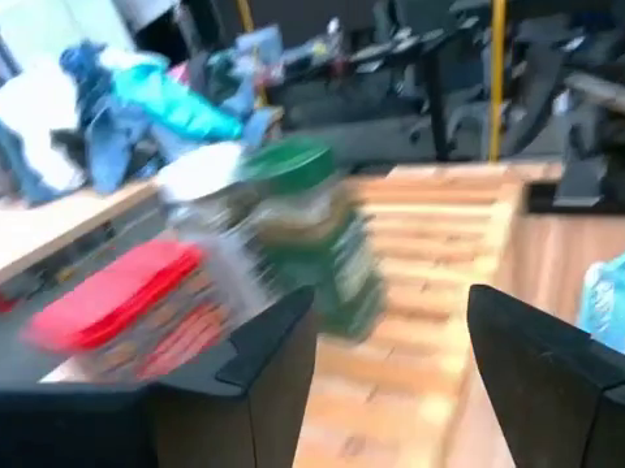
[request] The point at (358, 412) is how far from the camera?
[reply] Approximately 20.4 centimetres.
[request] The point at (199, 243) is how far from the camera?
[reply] Approximately 22.6 centimetres.
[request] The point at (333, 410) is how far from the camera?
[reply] Approximately 21.1 centimetres.
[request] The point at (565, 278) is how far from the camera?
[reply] Approximately 48.3 centimetres.
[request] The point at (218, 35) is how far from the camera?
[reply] Approximately 305.4 centimetres.
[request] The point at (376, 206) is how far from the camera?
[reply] Approximately 40.3 centimetres.
